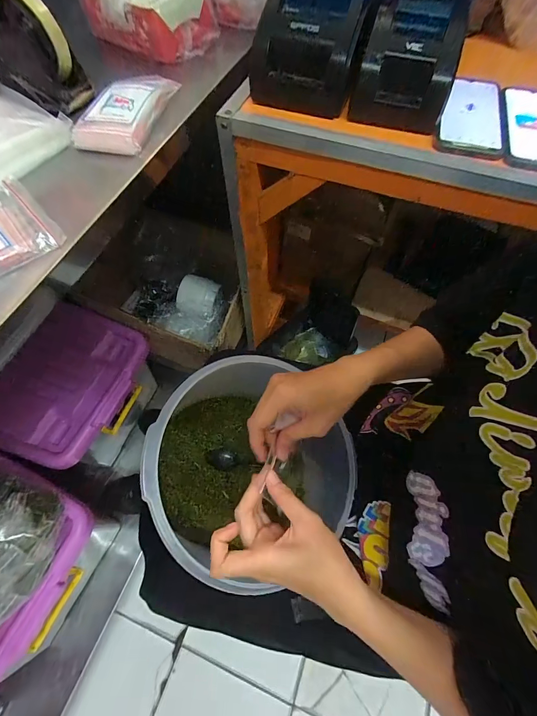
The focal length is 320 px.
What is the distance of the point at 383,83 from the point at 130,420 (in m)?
0.972

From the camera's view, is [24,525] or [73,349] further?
[73,349]

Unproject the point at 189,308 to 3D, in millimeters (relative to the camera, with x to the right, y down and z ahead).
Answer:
(-234, -147, 954)

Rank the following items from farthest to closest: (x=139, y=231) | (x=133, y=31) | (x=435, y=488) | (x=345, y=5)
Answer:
(x=139, y=231) → (x=133, y=31) → (x=345, y=5) → (x=435, y=488)

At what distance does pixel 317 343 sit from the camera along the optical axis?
3.163 feet

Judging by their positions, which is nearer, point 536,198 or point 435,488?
point 435,488

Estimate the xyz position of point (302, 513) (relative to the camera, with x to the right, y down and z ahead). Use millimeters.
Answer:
(31, 140, 294)

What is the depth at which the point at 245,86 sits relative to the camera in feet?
1.428

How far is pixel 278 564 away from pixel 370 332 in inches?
37.61

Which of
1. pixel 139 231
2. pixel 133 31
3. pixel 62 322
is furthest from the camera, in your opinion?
pixel 139 231

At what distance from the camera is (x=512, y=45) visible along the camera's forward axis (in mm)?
492

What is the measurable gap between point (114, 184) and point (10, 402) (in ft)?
1.827

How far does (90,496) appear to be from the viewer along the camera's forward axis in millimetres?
867

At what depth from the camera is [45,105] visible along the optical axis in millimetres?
420

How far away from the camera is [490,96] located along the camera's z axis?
1.484ft

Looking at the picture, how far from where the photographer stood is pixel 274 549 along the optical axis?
0.269 meters

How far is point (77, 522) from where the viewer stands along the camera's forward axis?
2.103 feet

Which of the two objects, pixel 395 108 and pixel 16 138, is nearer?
pixel 16 138

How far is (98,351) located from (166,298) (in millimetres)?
326

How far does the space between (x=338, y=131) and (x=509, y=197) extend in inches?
8.75

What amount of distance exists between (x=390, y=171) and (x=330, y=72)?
0.481ft

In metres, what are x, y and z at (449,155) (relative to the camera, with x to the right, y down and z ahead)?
(0.217, -0.242, 0.383)

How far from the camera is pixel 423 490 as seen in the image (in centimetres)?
33.9
